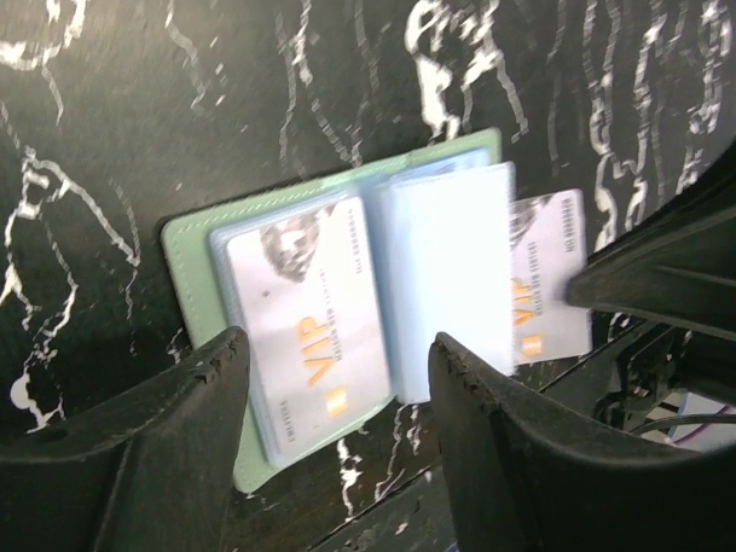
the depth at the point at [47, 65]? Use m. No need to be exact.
0.13
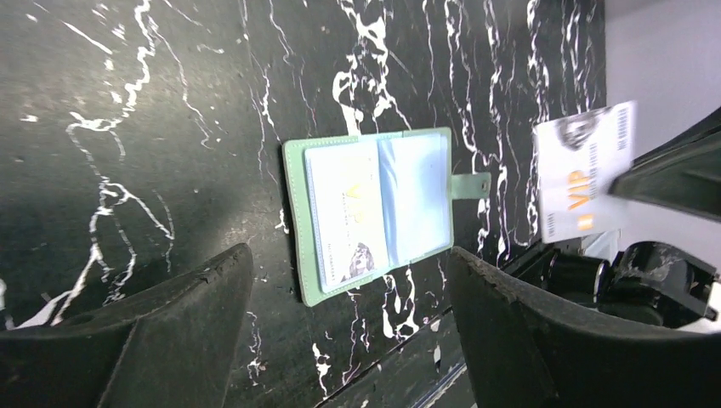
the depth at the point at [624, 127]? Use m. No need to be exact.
0.21
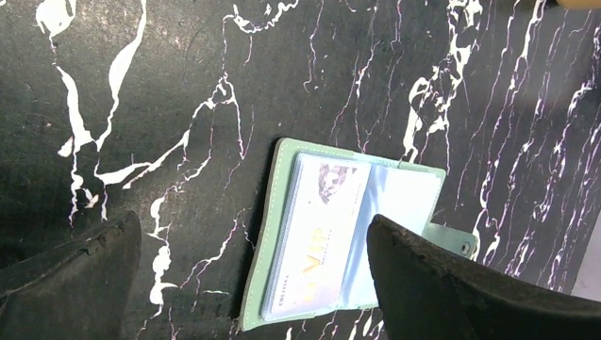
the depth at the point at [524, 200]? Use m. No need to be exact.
0.45
